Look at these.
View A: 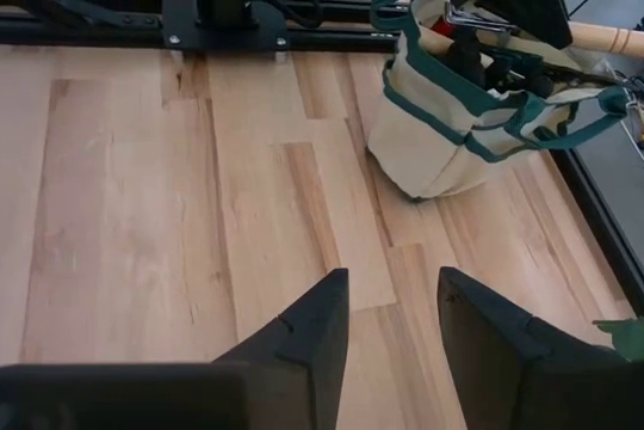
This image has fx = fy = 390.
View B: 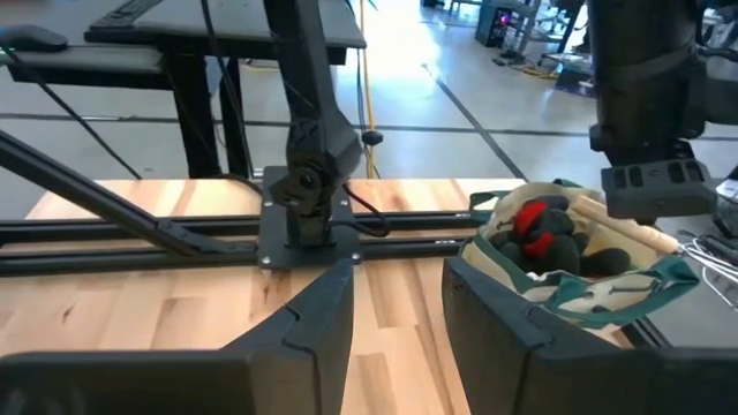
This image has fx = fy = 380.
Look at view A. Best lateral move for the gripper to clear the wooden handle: left.
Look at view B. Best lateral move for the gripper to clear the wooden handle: left.
